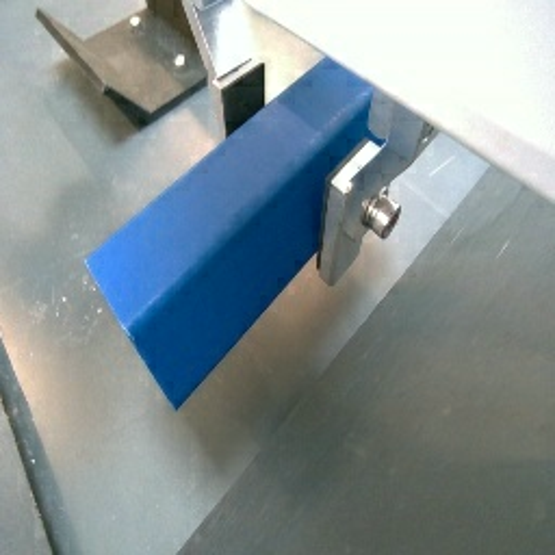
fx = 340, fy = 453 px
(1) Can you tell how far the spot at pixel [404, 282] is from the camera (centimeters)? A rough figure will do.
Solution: 18 centimeters
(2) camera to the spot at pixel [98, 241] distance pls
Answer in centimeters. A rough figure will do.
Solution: 22 centimeters
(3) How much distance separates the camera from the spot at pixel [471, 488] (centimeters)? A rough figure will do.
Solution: 9 centimeters
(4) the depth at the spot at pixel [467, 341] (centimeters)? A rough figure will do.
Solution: 12 centimeters
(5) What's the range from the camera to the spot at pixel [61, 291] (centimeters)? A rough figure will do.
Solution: 20 centimeters
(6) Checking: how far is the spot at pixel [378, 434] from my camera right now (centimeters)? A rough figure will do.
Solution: 12 centimeters
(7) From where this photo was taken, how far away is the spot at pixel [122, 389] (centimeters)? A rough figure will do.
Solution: 18 centimeters
